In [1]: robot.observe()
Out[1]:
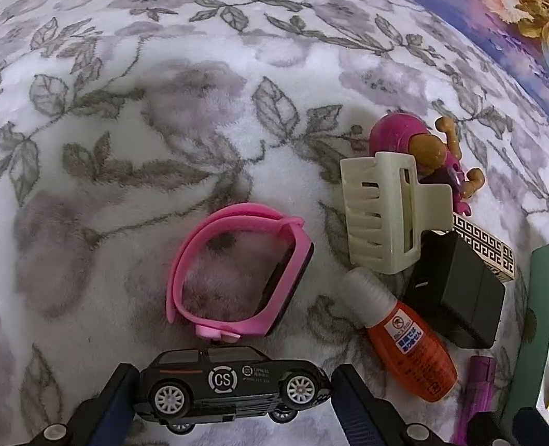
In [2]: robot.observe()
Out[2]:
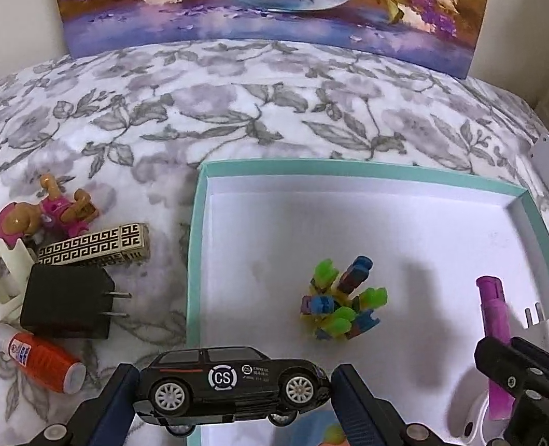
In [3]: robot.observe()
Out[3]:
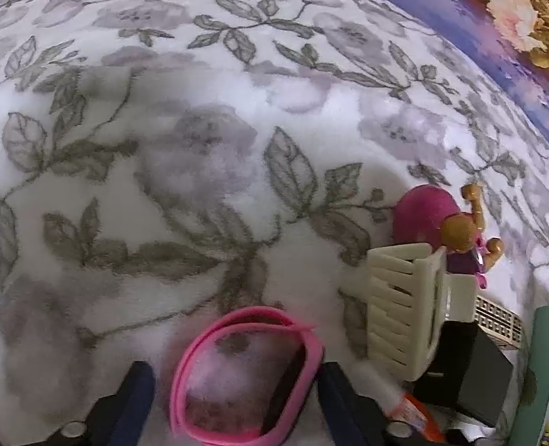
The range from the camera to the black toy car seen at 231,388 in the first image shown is 9 cm.
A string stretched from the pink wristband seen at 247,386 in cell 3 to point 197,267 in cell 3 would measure 5 cm.
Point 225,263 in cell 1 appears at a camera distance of 14 cm.
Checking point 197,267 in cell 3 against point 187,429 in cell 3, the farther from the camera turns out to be point 197,267 in cell 3.
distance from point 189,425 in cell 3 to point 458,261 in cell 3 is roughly 15 cm
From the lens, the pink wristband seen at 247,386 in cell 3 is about 12 cm away.
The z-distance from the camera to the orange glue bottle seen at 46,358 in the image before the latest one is 13 cm.
